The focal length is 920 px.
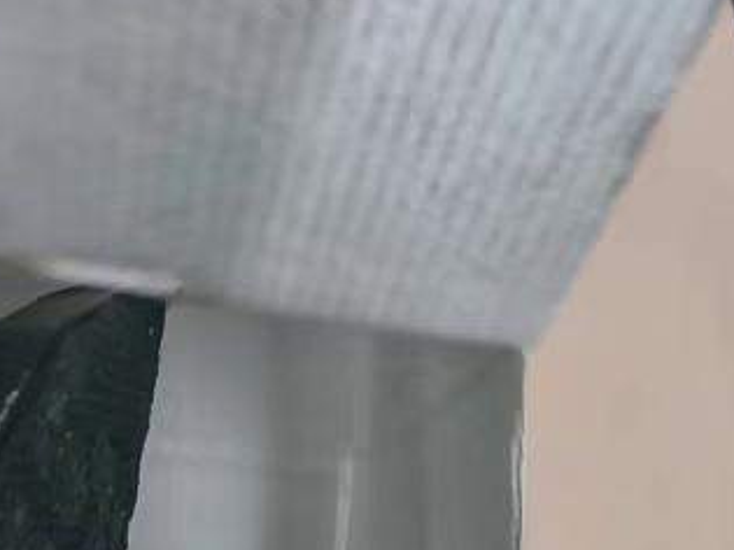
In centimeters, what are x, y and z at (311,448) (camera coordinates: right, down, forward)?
(-1.0, 3.0, 16.2)

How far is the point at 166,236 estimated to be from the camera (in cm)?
8.2

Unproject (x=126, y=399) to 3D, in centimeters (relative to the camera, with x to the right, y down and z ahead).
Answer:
(-2.2, 1.1, 8.6)

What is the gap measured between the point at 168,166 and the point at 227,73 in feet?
0.036

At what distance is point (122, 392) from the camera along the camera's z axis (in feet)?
0.278

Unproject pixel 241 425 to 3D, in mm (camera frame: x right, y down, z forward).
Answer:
(-21, 25, 158)

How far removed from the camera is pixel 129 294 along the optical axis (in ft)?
0.263

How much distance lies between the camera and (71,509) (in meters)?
0.077

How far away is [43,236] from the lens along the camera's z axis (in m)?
0.083

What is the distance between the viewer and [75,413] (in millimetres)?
77

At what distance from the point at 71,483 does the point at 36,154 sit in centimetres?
2.7

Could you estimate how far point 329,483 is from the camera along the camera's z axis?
0.529 feet

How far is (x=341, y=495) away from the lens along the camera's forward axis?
16.1 cm

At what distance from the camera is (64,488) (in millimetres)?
75
